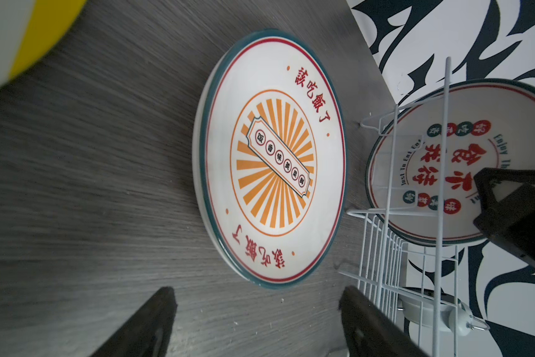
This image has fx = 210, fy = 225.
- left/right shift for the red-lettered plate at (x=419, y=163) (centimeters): right: 23.9
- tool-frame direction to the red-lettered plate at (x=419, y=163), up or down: down
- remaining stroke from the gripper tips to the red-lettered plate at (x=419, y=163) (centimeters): 21.9
